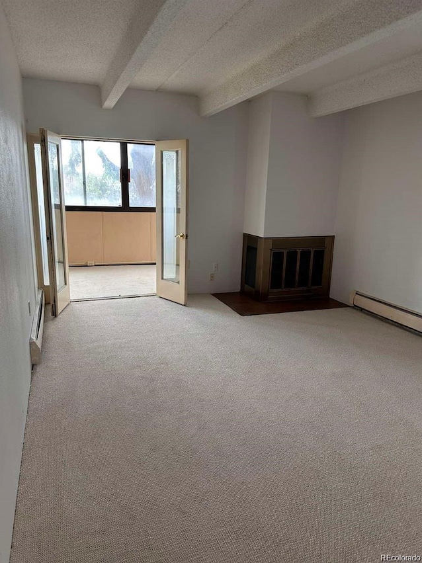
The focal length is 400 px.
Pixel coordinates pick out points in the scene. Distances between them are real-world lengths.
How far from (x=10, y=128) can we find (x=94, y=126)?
2.27 metres

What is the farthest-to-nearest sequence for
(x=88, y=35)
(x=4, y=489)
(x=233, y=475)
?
(x=88, y=35) → (x=233, y=475) → (x=4, y=489)

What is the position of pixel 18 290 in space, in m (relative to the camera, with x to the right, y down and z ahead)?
(-1.25, 0.06, 2.58)

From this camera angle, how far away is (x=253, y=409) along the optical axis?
269 centimetres

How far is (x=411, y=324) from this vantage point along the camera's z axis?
4.24 meters

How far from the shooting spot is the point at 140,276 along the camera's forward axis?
6609 mm

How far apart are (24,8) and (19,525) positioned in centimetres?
309

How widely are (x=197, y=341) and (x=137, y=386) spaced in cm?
99

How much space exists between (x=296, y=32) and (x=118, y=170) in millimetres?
4912

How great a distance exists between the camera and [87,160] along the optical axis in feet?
23.5

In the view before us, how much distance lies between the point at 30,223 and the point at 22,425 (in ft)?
8.37

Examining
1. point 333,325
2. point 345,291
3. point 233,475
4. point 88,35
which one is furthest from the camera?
point 345,291

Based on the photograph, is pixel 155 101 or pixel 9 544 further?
pixel 155 101

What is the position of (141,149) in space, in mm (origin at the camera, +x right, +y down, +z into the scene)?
(-1265, -2420, 7266)

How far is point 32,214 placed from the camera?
4512mm

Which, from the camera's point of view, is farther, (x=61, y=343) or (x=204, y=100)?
(x=204, y=100)

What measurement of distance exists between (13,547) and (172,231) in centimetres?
394

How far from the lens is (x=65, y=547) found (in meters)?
1.64

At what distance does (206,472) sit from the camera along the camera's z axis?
6.89 ft

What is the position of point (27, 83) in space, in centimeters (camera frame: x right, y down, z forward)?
(-207, -223, 447)

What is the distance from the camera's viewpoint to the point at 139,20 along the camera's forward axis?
2.62 m

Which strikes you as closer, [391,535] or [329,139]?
[391,535]

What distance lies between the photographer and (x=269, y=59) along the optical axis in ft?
11.3
